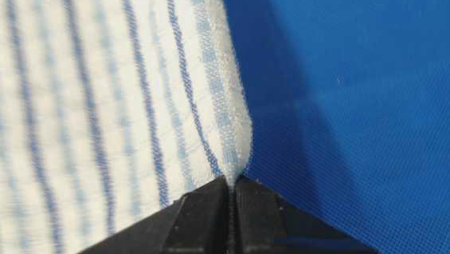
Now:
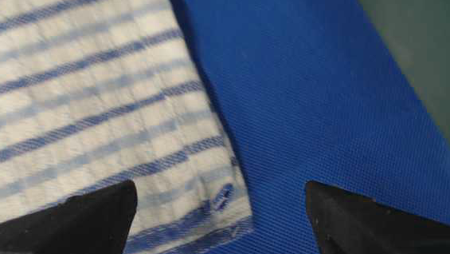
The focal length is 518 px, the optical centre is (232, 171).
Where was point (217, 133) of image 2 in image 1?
out of view
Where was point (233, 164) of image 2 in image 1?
out of view
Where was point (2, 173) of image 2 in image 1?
out of view
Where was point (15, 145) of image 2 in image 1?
out of view
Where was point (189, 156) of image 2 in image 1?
out of view
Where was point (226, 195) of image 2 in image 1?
out of view
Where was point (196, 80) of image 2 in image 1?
out of view
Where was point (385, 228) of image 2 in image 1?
on the gripper
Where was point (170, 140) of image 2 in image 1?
out of view
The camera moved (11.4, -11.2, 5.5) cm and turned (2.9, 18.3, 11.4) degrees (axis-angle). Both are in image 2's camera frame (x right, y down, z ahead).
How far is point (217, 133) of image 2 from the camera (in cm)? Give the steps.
Same point in image 1: out of view, so can't triangulate
Depth by eye ≈ 21.8 cm
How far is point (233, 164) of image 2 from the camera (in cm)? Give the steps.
Same point in image 1: out of view, so can't triangulate
Depth by eye ≈ 21.7 cm
